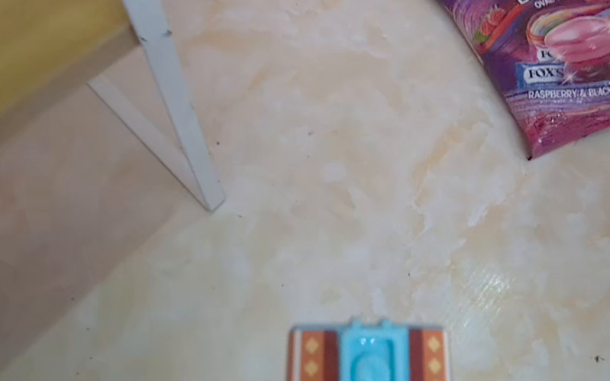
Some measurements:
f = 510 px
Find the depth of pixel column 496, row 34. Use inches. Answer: 13.2 inches
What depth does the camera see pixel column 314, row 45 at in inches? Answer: 14.5 inches
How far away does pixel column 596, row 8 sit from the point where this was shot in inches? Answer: 13.0 inches
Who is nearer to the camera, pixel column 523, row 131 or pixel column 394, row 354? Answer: Pixel column 394, row 354
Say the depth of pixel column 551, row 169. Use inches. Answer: 12.7 inches
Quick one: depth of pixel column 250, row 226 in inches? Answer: 12.5 inches
